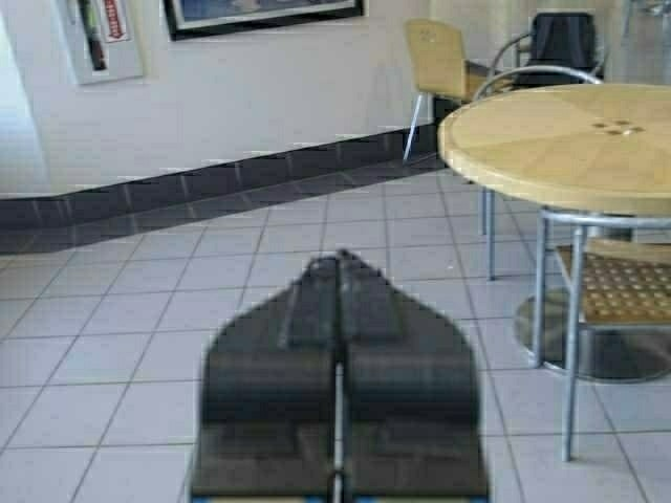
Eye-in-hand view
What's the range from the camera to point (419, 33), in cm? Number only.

296.4

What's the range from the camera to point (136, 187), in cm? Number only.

300.6

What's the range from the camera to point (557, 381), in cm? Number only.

184.3

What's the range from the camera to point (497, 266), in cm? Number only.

240.8

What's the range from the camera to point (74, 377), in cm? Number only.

203.1

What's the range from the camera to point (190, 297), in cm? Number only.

239.5

